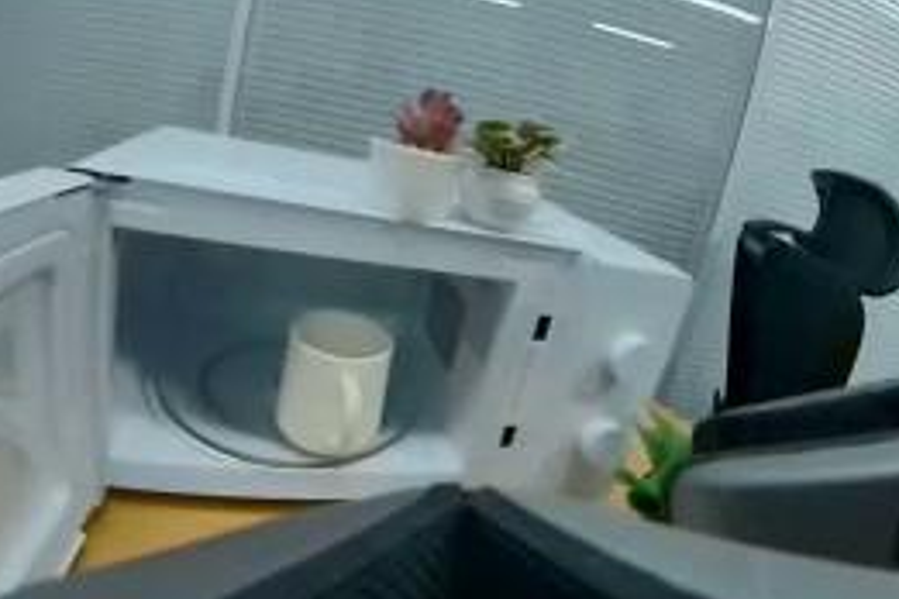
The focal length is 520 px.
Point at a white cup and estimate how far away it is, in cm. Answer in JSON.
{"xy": [346, 411], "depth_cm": 36.7}
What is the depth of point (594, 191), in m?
1.081
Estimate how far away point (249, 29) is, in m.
1.008
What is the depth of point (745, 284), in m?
0.934
